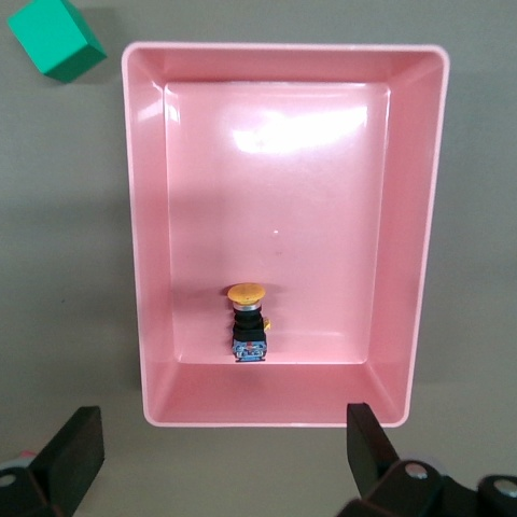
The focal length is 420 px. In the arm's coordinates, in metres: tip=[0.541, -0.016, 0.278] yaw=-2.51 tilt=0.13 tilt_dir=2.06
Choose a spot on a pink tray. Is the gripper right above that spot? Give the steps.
Pink tray: at (282, 161)
Going straight down, the gripper lands at: (244, 251)
Error right in the image ≈ 0.040 m
Error up in the image ≈ 0.093 m
Image right, in the arm's axes = (cos(yaw), sin(yaw)) = (cos(-2.51), sin(-2.51)) = (-0.807, -0.590)
Image up, in the arm's axes = (-sin(yaw), cos(yaw)) = (0.590, -0.807)
Move = error right × image right + error up × image up = 0.040 × (-0.807, -0.590) + 0.093 × (0.590, -0.807) = (0.023, -0.099) m
Goal = tip + move = (0.541, -0.016) + (0.023, -0.099) = (0.564, -0.115) m
Distance to move = √(0.023² + (-0.099)²) = 0.102 m
Lined up (within 0.02 m)? 0.102 ≥ 0.02, so no
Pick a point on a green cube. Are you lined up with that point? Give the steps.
Green cube: at (52, 31)
Going straight down, the gripper lands at: (244, 251)
Error right in the image ≈ -0.156 m
Error up in the image ≈ 0.201 m
Image right, in the arm's axes = (cos(yaw), sin(yaw)) = (cos(-2.51), sin(-2.51)) = (-0.807, -0.590)
Image up, in the arm's axes = (-sin(yaw), cos(yaw)) = (0.590, -0.807)
Move = error right × image right + error up × image up = -0.156 × (-0.807, -0.590) + 0.201 × (0.590, -0.807) = (0.244, -0.070) m
Goal = tip + move = (0.541, -0.016) + (0.244, -0.070) = (0.785, -0.086) m
Distance to move = √(0.244² + (-0.070)²) = 0.254 m
Lined up (within 0.02 m)? 0.254 ≥ 0.02, so no
